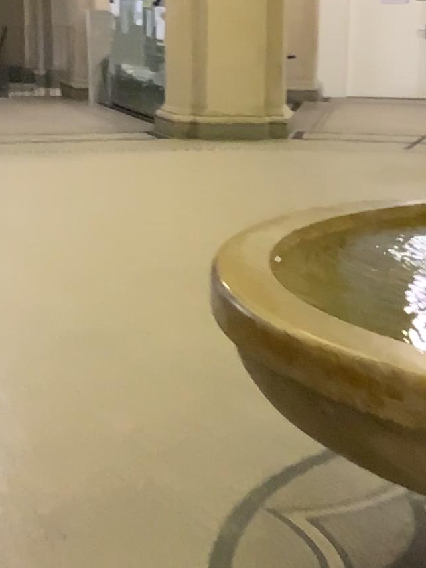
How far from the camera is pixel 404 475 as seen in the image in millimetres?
1870

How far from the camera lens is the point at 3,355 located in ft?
13.7

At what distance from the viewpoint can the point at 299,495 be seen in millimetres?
3059

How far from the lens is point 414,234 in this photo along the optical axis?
305cm

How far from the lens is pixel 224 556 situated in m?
2.43

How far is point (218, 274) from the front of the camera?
232cm

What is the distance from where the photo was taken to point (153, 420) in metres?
3.60

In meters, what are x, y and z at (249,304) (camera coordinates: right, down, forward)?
(0.07, 0.04, 2.09)

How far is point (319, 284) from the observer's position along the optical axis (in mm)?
2546

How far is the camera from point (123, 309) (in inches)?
186
